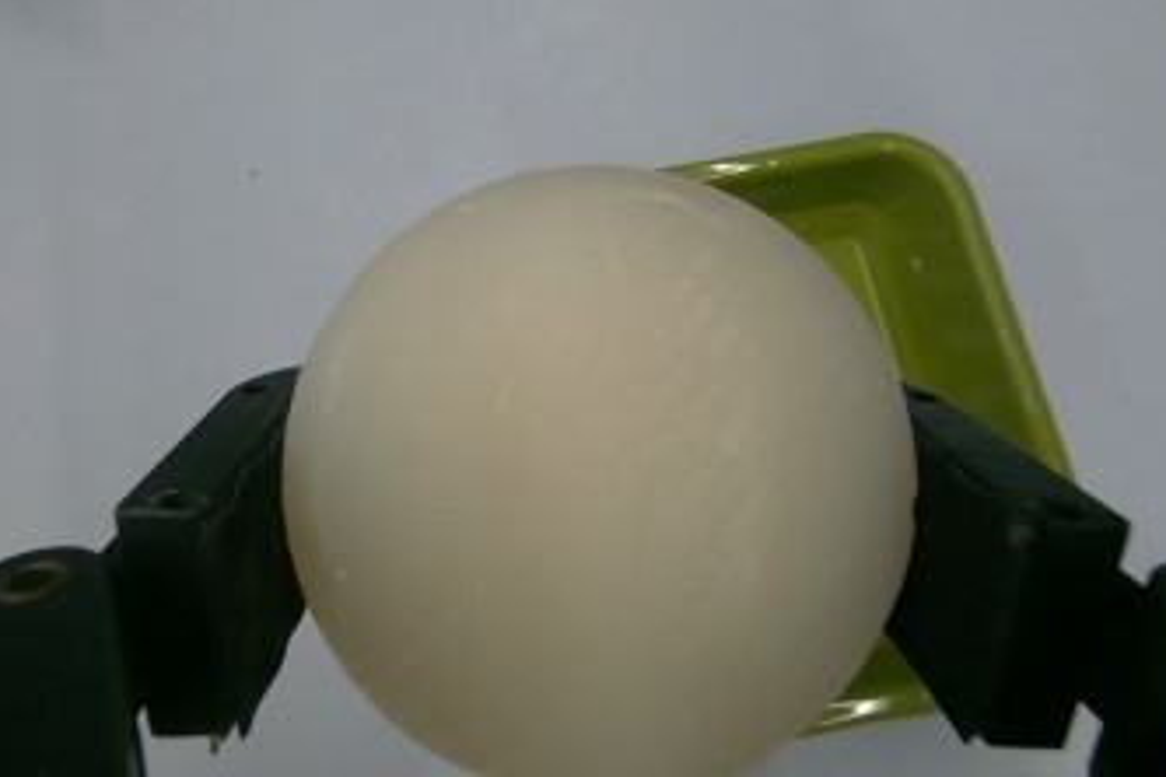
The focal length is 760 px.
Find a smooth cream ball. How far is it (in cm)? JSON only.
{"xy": [600, 442], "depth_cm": 7.0}
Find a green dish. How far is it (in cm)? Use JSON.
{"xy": [870, 194], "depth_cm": 19.3}
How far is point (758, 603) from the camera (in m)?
0.070
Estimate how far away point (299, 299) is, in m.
0.219
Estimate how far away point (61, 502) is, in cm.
20.7
